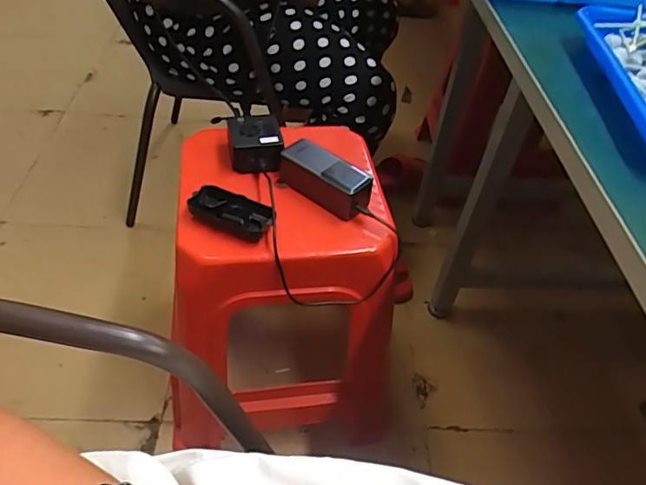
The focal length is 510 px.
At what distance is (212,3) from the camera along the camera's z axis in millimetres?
956

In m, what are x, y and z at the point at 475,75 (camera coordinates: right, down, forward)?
(0.330, -0.362, 1.113)

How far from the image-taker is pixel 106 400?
1033 mm

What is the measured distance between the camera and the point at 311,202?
0.725 metres

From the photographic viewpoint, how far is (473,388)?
1083mm

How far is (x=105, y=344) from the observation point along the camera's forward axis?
1.273 feet

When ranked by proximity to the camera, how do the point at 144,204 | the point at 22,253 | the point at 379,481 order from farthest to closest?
the point at 144,204, the point at 22,253, the point at 379,481

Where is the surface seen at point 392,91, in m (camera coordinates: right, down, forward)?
(0.141, -0.303, 1.036)

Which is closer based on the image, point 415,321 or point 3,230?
point 415,321

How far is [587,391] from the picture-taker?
3.600 feet

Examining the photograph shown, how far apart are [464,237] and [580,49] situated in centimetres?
51.7

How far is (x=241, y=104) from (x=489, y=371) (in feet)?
2.610

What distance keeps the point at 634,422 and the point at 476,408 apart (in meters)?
0.317

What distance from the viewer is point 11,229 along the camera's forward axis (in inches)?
53.54

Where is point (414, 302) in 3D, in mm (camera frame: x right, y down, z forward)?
(221, 144, 1244)

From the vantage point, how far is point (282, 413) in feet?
2.800

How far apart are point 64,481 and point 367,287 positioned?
0.480m

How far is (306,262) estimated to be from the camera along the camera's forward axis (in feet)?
2.184

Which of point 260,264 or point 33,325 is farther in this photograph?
point 260,264

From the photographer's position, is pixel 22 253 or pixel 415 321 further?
pixel 22 253

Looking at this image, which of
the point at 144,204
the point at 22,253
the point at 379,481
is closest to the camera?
the point at 379,481

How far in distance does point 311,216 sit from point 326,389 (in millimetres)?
315

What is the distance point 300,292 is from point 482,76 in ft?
2.341
